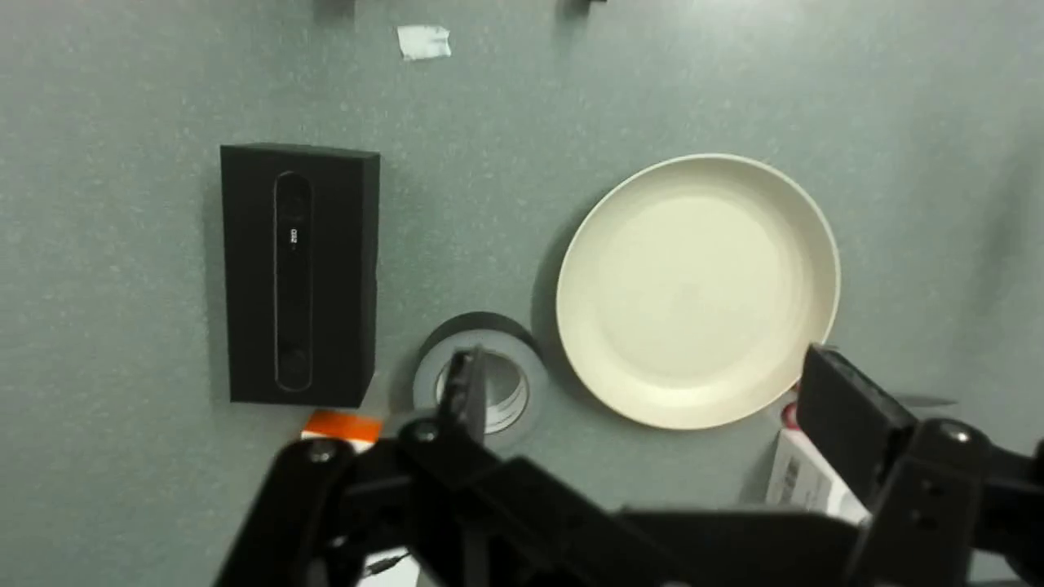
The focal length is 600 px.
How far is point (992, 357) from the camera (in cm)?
59.9
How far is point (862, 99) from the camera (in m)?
0.526
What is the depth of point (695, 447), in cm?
60.5
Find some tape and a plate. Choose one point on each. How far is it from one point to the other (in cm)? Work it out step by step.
Tape: at (479, 328), depth ≈ 50.8 cm
Plate: at (701, 274), depth ≈ 55.2 cm
Gap across the image ≈ 20.7 cm
Depth gap = 55.2 - 50.8 = 4.4 cm
Straight-line distance = √(gap across the image² + depth gap²) = √(20.7² + 4.4²) = 21.2 cm
